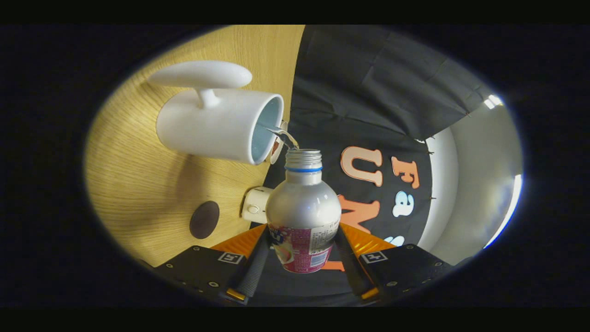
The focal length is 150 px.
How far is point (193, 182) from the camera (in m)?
0.170
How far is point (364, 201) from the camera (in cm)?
77.2
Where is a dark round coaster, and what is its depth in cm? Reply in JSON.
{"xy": [205, 216], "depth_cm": 22.3}
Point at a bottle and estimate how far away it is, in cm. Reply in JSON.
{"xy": [304, 211], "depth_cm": 10.0}
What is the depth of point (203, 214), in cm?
21.6
